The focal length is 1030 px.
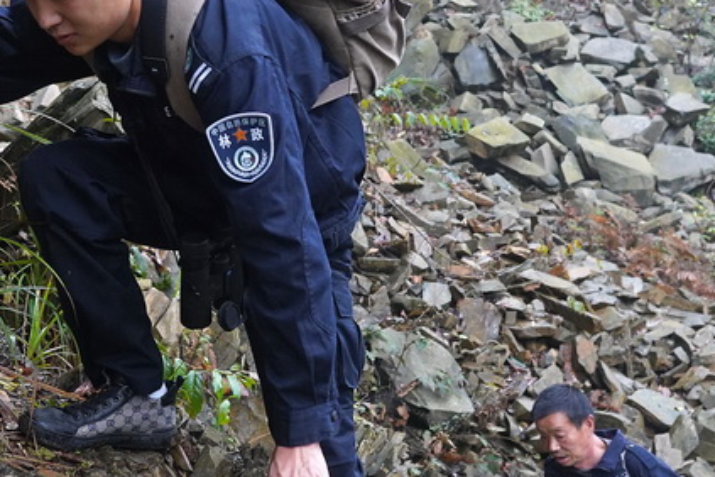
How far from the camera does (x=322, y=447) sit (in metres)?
3.05

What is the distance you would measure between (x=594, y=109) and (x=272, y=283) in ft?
34.6

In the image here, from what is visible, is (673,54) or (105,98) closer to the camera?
(105,98)

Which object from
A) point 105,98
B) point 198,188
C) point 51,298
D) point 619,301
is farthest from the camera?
point 619,301

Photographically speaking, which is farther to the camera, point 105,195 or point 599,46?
point 599,46

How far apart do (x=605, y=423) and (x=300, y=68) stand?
4650 mm

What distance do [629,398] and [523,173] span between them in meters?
3.72

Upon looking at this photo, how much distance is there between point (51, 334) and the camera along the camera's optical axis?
399 centimetres

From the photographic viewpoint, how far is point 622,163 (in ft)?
36.7

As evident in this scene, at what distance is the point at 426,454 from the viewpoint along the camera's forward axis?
228 inches

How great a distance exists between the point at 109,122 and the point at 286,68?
6.50ft

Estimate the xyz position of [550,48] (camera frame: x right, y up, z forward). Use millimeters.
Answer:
(2347, 2376, 13239)

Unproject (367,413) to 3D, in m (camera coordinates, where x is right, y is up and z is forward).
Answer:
(0.04, -0.92, 5.58)

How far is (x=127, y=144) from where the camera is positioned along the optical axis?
10.6 feet

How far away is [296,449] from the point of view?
8.72 ft

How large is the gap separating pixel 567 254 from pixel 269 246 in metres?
6.78

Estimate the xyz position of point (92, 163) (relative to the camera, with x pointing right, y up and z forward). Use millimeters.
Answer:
(-837, 236, 3176)

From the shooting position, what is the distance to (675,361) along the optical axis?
8.21 m

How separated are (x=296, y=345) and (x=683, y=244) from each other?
27.9 ft

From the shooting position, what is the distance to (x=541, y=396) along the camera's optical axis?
17.8ft

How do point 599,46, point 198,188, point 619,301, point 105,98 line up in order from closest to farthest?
point 198,188 → point 105,98 → point 619,301 → point 599,46

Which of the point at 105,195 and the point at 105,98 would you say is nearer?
the point at 105,195

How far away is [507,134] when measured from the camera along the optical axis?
35.6 feet
